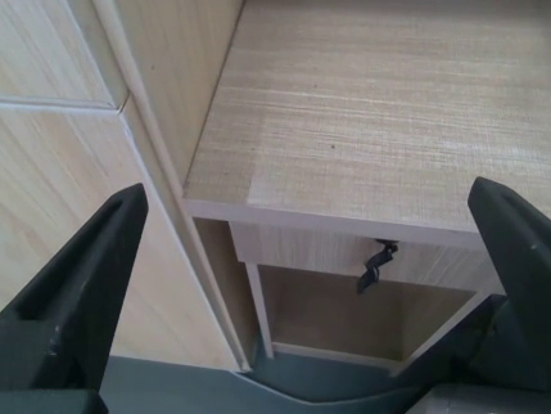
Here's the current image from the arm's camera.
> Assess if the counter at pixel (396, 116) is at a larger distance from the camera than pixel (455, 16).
No
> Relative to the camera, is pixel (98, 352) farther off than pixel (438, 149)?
No
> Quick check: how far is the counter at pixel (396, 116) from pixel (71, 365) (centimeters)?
32.2 centimetres
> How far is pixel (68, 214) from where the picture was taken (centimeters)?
31.9 centimetres
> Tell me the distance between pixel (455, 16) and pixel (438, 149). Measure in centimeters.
17.7 centimetres
